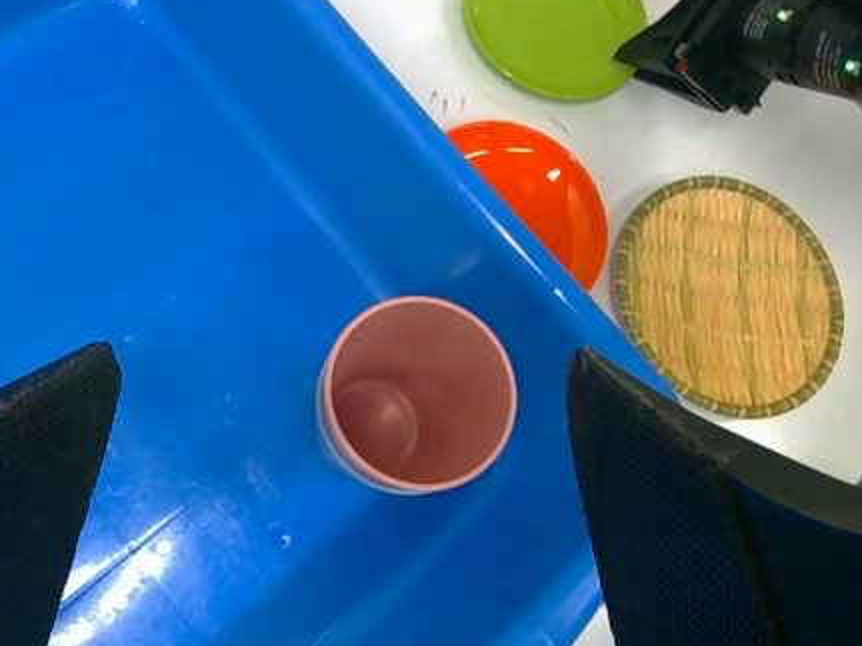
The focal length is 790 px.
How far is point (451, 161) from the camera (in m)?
0.41
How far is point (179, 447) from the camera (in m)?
0.47
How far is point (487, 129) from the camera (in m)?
0.57
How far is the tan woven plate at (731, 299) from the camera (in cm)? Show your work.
Physical span ~ 18.2 cm
Opposite edges: (646, 200), (816, 391)
Span in the image = sqrt((816 - 646)**2 + (391 - 200)**2) = 256 px
Distance = focal length * physical span / span in the image = 790 * 18.2 / 256 = 56.2 cm
